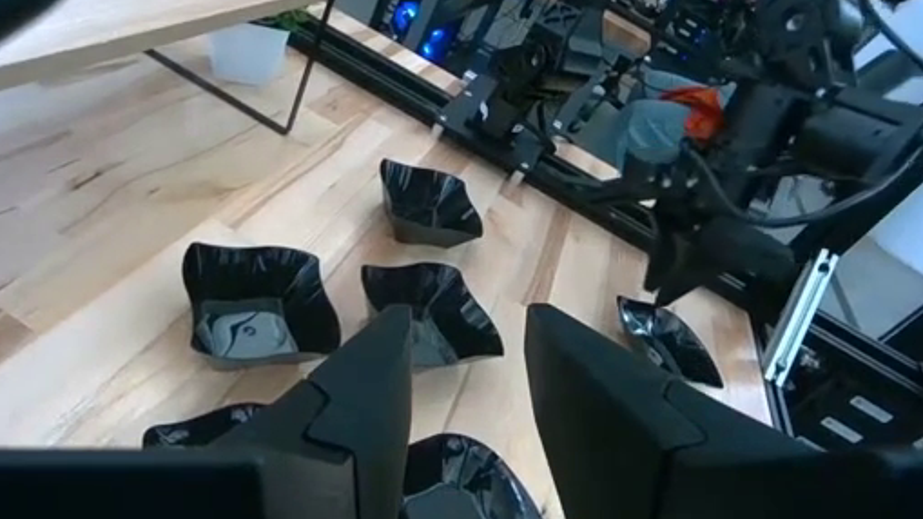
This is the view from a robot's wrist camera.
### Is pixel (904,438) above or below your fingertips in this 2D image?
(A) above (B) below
(B) below

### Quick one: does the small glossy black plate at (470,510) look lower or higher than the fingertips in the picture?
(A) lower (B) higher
(A) lower

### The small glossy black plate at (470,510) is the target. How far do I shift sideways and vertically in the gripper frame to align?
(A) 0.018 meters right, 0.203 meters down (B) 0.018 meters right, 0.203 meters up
(A) 0.018 meters right, 0.203 meters down

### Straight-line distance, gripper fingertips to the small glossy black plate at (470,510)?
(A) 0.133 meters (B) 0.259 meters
(B) 0.259 meters

